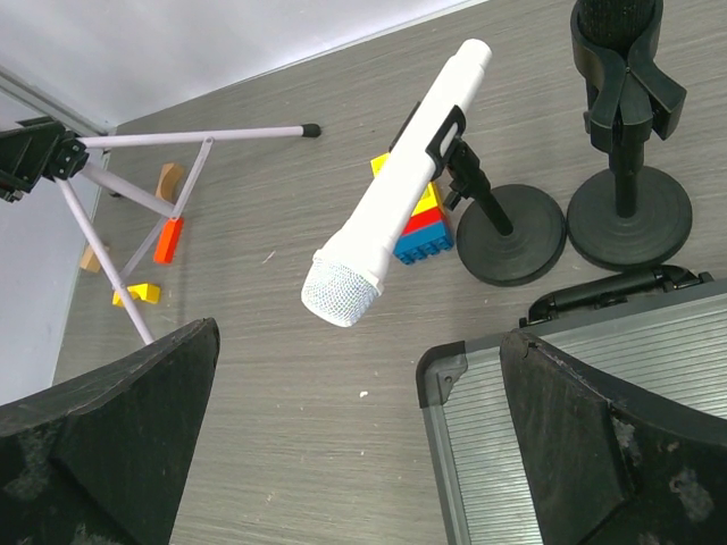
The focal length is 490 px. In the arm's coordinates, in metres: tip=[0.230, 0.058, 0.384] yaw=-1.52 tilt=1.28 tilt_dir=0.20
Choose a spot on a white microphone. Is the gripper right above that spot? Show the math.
White microphone: at (351, 260)
Where the gripper would land: (546, 418)
Gap right in the image ~ -0.066 m
Gap up in the image ~ 0.076 m
Image right, in the arm's axes = (cos(yaw), sin(yaw)) = (cos(-1.52), sin(-1.52)) = (0.051, -0.999)
Image up, in the arm's axes = (-sin(yaw), cos(yaw)) = (0.999, 0.051)
Move = gap right * image right + gap up * image up = -0.066 * (0.051, -0.999) + 0.076 * (0.999, 0.051) = (0.073, 0.070) m
New position = tip + move = (0.230, 0.058) + (0.073, 0.070) = (0.303, 0.128) m
Distance to move = sqrt(0.073**2 + 0.070**2) = 0.101 m
Lined up (within 0.02 m)? 0.101 >= 0.02, so no
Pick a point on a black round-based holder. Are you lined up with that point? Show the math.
Black round-based holder: at (629, 209)
Where the gripper would land: (546, 418)
Gap right in the image ~ 0.102 m
Gap up in the image ~ 0.178 m
Image right, in the arm's axes = (cos(yaw), sin(yaw)) = (cos(-1.52), sin(-1.52)) = (0.051, -0.999)
Image up, in the arm's axes = (-sin(yaw), cos(yaw)) = (0.999, 0.051)
Move = gap right * image right + gap up * image up = 0.102 * (0.051, -0.999) + 0.178 * (0.999, 0.051) = (0.183, -0.093) m
New position = tip + move = (0.230, 0.058) + (0.183, -0.093) = (0.413, -0.035) m
Distance to move = sqrt(0.183**2 + (-0.093)**2) = 0.205 m
Lined up (within 0.02 m)? 0.205 >= 0.02, so no
